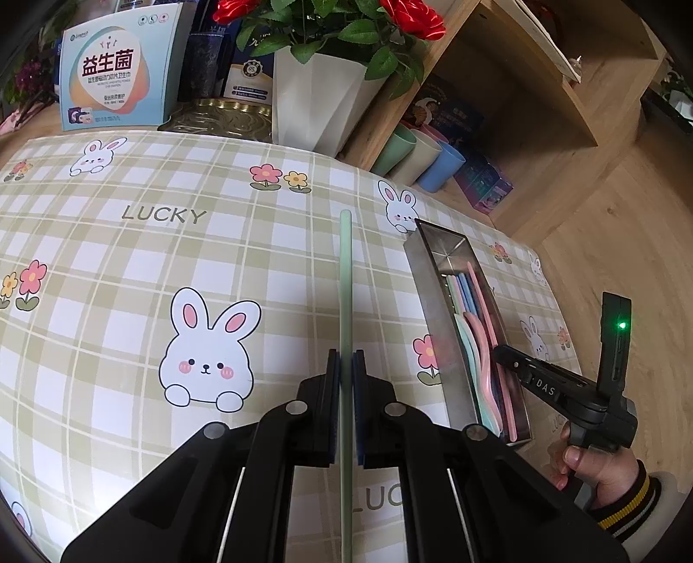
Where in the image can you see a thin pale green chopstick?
(345, 277)

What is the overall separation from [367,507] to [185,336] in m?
0.188

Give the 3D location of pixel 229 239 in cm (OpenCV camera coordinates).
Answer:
(-10.7, -4.5, 23.1)

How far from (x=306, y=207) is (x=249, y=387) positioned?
0.687ft

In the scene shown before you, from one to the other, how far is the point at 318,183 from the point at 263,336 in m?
0.221

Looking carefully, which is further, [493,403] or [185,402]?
[493,403]

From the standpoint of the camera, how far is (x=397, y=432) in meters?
0.072

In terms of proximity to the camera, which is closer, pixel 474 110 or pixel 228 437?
pixel 228 437

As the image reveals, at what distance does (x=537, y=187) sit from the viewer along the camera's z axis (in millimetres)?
475

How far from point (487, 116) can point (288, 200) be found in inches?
27.95

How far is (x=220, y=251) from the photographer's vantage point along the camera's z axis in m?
0.220

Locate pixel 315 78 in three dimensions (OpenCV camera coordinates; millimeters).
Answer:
(-36, -262, 256)

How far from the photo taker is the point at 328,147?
37.5 centimetres

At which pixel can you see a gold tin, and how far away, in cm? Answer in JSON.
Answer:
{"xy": [216, 117], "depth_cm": 39.0}

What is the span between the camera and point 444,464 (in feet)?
0.177

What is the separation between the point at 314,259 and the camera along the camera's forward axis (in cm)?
26.0

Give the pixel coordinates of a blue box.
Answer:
(114, 69)

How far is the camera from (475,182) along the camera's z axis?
23.20 inches

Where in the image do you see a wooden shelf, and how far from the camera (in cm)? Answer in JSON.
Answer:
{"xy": [498, 86], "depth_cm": 50.2}

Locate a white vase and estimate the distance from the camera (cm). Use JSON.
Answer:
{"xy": [316, 99], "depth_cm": 28.7}

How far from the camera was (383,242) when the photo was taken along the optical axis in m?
0.319

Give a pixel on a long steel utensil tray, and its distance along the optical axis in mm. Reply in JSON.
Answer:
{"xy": [433, 303], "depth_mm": 267}

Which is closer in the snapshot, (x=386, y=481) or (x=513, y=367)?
(x=386, y=481)
